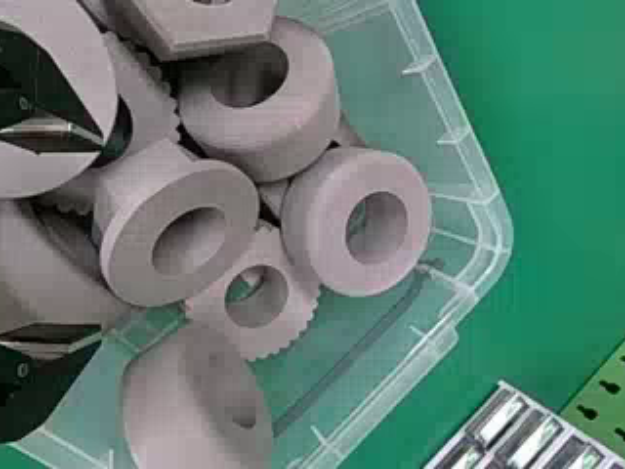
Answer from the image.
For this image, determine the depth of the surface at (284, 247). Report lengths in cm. 30.6 cm
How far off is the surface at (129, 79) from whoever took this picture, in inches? 9.1 in
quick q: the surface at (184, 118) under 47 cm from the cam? yes
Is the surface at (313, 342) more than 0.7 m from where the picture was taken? no
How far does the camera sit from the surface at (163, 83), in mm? 245 mm
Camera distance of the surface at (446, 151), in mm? 256 mm
